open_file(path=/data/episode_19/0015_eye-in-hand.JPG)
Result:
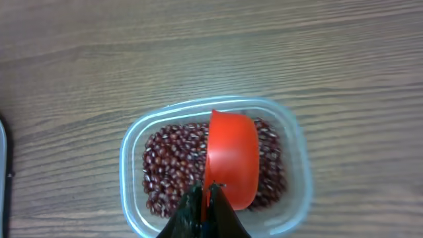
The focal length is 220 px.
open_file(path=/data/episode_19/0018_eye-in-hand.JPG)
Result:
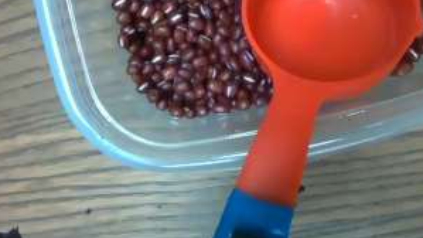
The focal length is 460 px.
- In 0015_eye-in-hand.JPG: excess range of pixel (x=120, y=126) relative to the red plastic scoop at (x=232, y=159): 6.0 inches.
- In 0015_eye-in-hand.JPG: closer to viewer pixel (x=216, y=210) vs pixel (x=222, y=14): Pixel (x=216, y=210).
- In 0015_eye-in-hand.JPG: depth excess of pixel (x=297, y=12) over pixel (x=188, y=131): 2.2 inches.
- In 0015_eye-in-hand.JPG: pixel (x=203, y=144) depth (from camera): 8.6 inches.
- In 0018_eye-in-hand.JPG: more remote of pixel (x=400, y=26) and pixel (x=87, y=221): Pixel (x=87, y=221).
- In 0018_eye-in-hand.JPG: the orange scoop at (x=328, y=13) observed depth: 7.1 inches.
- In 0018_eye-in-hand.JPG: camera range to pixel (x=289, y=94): 6.1 inches.
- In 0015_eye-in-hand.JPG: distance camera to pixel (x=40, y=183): 10.5 inches.
